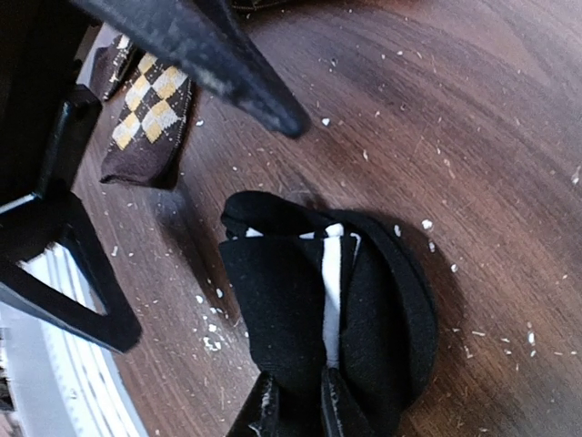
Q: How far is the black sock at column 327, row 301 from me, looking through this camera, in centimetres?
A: 9 centimetres
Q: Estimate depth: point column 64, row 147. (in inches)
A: 4 inches
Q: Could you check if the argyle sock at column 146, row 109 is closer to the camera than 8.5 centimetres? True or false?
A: false
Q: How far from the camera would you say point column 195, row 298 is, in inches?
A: 5 inches
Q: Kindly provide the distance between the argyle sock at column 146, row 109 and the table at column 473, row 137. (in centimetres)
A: 18 centimetres
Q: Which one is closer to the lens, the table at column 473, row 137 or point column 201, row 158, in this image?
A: the table at column 473, row 137
